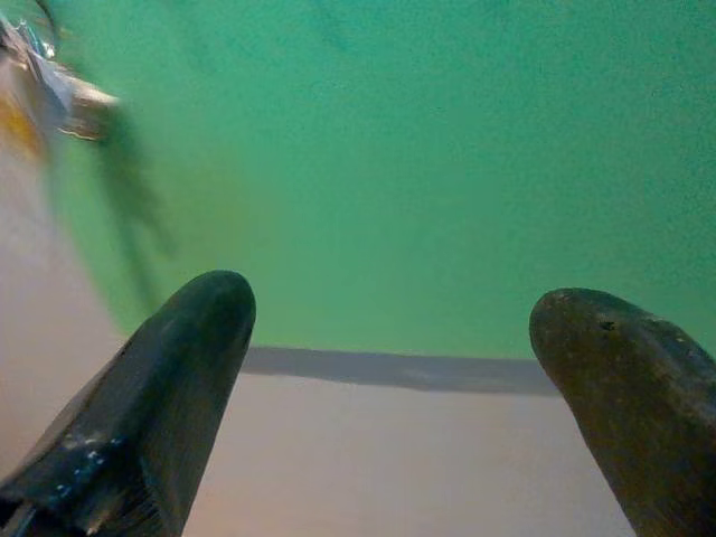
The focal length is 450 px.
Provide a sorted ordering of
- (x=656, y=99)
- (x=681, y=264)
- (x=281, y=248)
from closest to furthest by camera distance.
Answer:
(x=656, y=99) → (x=681, y=264) → (x=281, y=248)

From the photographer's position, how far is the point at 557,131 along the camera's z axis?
24.7cm

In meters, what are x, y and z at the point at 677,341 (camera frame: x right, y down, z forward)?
(0.049, 0.012, 0.069)

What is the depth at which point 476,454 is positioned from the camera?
0.432 meters

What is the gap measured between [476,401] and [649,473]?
13.31 inches

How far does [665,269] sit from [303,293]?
244 millimetres

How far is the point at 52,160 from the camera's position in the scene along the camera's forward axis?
13.77 inches

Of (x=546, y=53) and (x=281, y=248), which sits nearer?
(x=546, y=53)

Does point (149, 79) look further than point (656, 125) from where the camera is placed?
Yes

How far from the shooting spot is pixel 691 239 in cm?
25.9

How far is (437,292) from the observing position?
32.3cm

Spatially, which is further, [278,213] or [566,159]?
[278,213]

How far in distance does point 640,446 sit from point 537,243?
22.8 centimetres

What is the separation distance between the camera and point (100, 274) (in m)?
0.408

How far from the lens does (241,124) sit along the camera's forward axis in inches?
11.53

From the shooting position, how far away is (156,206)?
34.8 cm

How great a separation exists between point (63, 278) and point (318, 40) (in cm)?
35.8

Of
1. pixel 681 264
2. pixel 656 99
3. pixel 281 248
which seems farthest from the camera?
pixel 281 248

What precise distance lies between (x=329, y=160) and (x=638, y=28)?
175 mm

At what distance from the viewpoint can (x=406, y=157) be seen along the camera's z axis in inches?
10.88

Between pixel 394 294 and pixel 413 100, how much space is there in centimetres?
13.9

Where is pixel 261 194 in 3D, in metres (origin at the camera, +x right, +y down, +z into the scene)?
(-0.067, -0.050, 0.317)

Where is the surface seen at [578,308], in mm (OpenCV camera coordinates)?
(41, 8, 84)
